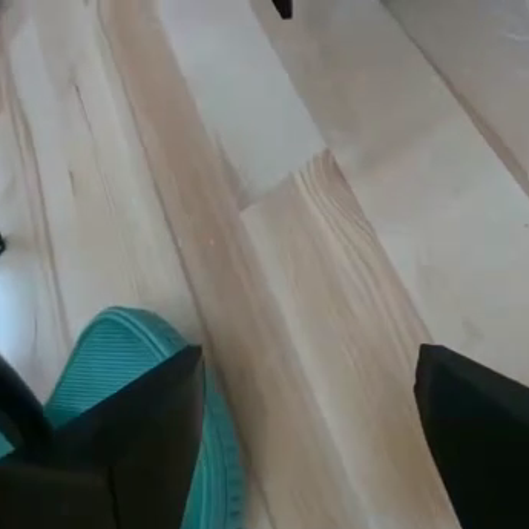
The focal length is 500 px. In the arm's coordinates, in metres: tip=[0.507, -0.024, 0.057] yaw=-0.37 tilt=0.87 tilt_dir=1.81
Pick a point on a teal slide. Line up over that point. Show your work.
Teal slide: pixel (129, 339)
Where the gripper would land: (401, 391)
Gap right in the image ≈ -0.089 m
Gap up in the image ≈ 0.021 m
Image right, in the arm's axes = (cos(yaw), sin(yaw)) = (cos(-0.37), sin(-0.37)) = (0.932, -0.362)
Image up, in the arm's axes = (-sin(yaw), cos(yaw)) = (0.362, 0.932)
Move = gap right · image right + gap up · image up = -0.089 · (0.932, -0.362) + 0.021 · (0.362, 0.932) = (-0.075, 0.052) m
New position = tip + move = (0.507, -0.024) + (-0.075, 0.052) = (0.432, 0.028) m
Distance to move = √((-0.075)² + 0.052²) = 0.091 m
Already lined up (within 0.02 m)? 0.091 ≥ 0.02, so no
